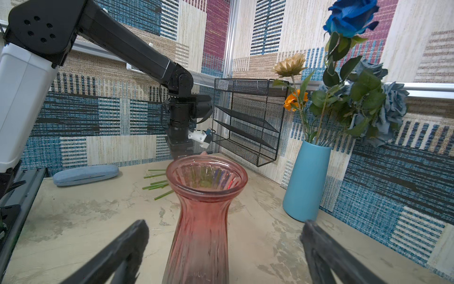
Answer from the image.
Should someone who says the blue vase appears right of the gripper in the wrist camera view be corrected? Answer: No
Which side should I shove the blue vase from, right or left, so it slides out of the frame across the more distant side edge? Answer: Right
